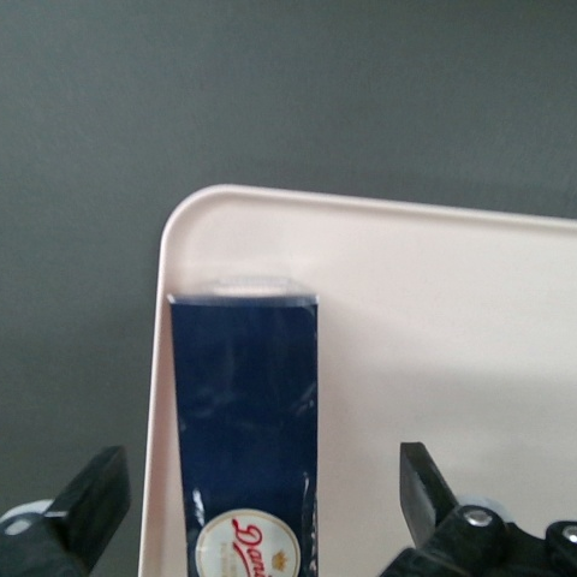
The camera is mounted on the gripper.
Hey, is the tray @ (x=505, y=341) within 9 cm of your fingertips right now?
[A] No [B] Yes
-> A
